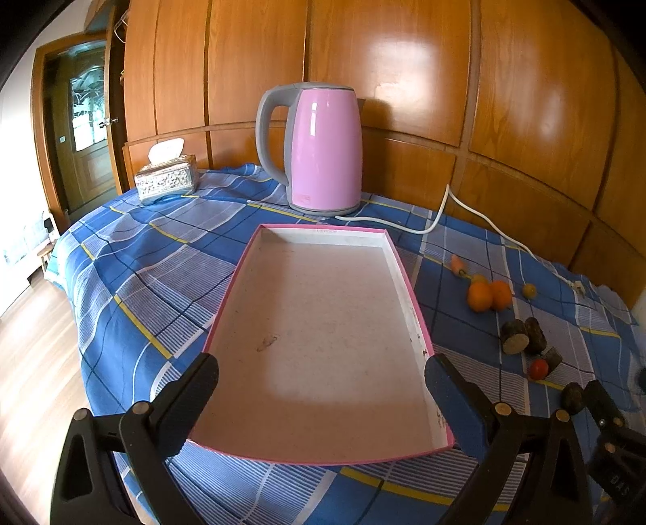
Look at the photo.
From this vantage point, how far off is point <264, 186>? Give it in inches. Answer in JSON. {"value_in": 22.5}
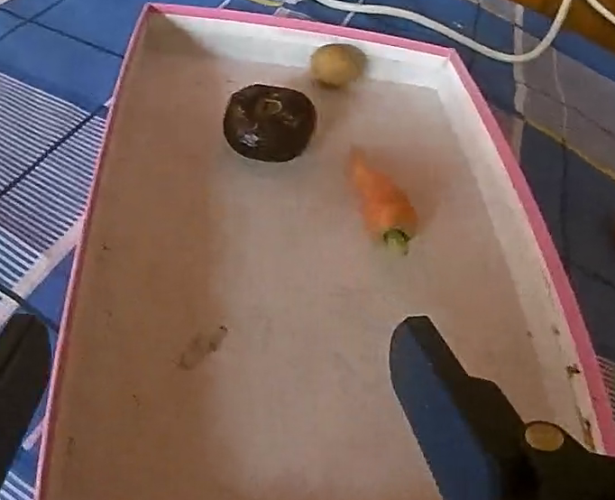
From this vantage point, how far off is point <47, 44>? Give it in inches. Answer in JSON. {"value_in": 11.1}
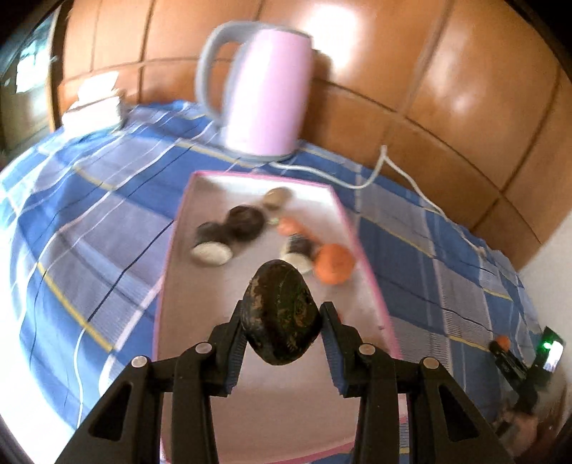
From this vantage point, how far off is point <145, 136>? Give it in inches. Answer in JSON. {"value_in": 13.7}
